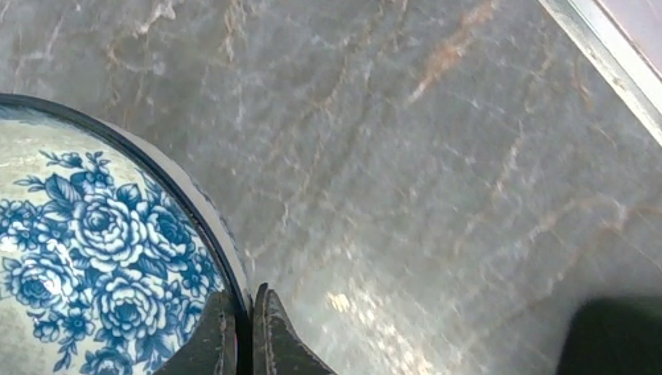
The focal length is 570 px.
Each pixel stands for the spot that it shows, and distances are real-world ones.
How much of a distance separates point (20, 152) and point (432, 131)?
0.170 meters

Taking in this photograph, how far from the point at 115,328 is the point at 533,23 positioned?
214 mm

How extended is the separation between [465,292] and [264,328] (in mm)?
162

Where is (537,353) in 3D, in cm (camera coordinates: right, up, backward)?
(8.8, -7.2, -25.5)

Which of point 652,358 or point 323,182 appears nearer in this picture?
point 652,358

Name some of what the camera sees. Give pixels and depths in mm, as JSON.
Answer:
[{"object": "blue-and-white bowl", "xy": [38, 258], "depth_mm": 171}, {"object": "table", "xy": [357, 79], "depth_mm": 258}]

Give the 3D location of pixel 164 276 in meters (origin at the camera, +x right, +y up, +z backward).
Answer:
(-0.051, -0.027, -0.169)

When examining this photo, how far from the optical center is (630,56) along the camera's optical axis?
27.1 cm

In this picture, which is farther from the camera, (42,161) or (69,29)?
(69,29)

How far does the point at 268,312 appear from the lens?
4.75 inches

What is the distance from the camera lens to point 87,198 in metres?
0.165

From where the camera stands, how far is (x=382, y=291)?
0.252 metres

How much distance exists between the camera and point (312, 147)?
25.4cm

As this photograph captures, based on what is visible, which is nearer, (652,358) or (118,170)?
(118,170)

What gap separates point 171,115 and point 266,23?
58mm

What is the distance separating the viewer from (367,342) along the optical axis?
0.250 m

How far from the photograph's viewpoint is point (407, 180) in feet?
0.841

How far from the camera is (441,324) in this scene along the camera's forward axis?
253mm
